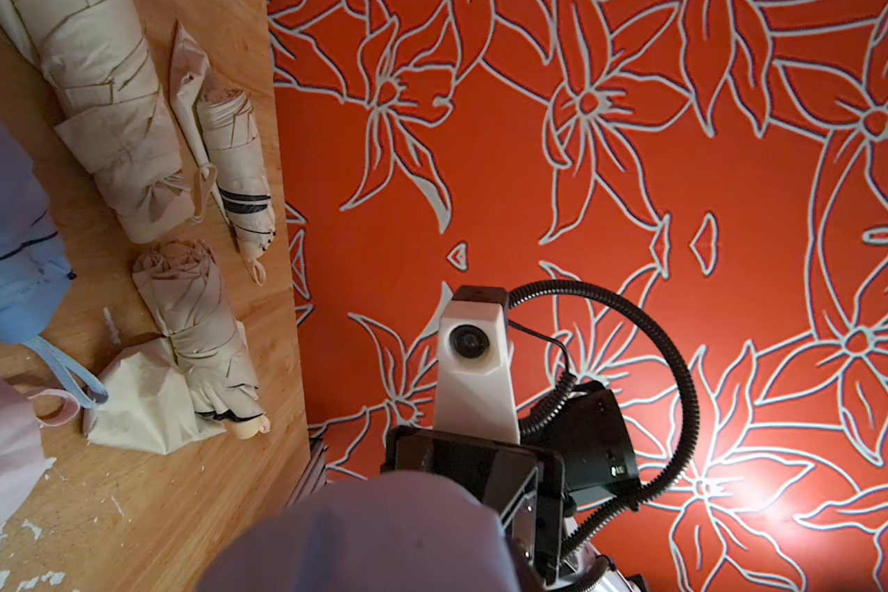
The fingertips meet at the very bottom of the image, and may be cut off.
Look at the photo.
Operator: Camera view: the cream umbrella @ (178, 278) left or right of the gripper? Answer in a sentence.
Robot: I'd say left.
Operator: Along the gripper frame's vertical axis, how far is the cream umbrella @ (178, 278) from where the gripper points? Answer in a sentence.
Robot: It's 52 mm down in the gripper's frame.
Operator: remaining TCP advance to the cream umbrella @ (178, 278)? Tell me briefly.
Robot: 240 mm forward.
